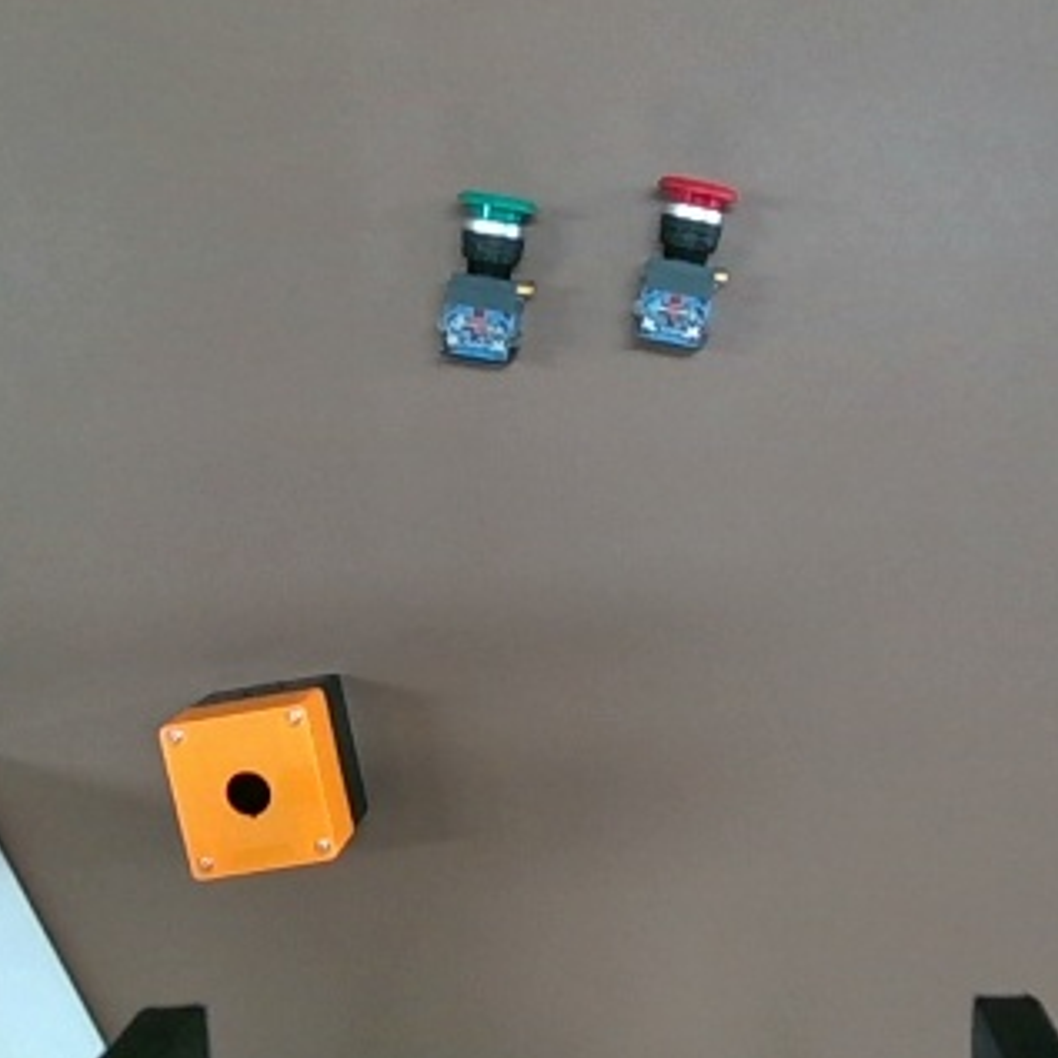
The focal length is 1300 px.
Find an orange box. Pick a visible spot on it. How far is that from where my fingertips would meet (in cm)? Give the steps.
Where the fingertips would meet: at (593, 1022), depth: about 16.4 cm
Orange box: at (258, 755), depth: about 60.8 cm
Forward = object depth - fingertip depth = 60.8 - 16.4 = 44.4 cm
Right of the fingertips: about -18.7 cm
Down from the fingertips: about 3.6 cm
Straight-line distance = sqrt(forward^2 + right^2 + down^2) = sqrt(44.4^2 + (-18.7)^2 + 3.6^2) = 48.3 cm
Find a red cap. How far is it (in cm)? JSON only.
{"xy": [682, 188], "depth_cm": 60.6}
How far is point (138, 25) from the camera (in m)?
0.618
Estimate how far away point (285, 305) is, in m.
0.638
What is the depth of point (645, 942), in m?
0.688
